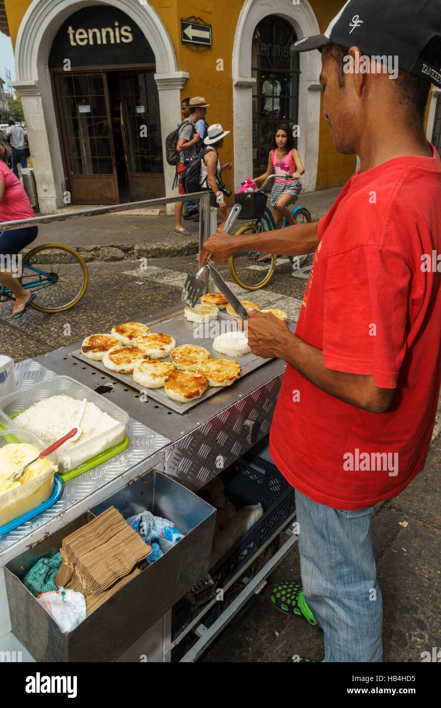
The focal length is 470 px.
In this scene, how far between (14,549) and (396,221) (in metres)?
1.31

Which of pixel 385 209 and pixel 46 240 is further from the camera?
pixel 46 240

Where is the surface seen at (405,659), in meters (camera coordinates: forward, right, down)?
(2.16, 0.85, 1.41)

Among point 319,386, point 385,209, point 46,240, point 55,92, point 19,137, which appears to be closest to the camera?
point 385,209

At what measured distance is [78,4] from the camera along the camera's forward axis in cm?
938

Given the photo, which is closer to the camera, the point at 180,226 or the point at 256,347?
the point at 256,347

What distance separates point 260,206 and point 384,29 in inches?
177

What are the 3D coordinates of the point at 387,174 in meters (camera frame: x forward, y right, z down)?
(1.17, 0.42, -0.45)

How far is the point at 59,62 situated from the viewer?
33.6ft

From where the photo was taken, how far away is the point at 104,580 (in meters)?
1.25

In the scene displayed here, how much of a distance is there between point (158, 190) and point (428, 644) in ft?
35.1

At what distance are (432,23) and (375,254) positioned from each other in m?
0.60

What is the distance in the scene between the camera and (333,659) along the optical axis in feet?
5.68

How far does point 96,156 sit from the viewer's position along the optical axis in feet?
36.6

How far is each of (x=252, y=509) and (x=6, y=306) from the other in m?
4.69

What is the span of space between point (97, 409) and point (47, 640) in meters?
0.76

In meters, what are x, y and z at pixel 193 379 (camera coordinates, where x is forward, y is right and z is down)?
(2.06, -0.12, 0.11)

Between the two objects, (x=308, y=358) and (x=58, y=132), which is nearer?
(x=308, y=358)

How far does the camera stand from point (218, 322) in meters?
2.71

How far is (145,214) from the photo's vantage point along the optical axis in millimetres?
10844

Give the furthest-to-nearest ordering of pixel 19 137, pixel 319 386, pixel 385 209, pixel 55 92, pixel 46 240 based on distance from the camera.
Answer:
pixel 19 137 > pixel 55 92 > pixel 46 240 > pixel 319 386 > pixel 385 209

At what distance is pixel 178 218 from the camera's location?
869 cm

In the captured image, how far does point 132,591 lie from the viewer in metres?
1.28
